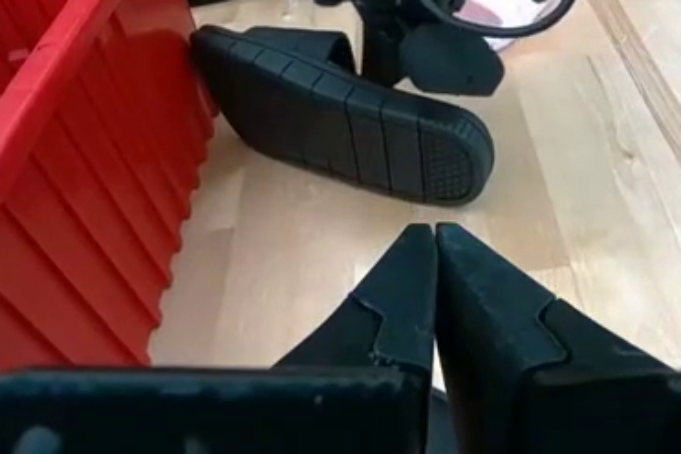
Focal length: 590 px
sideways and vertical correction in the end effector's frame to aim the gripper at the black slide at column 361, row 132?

left 2.2 cm; down 7.4 cm

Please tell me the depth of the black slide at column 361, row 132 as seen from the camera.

41.1 cm

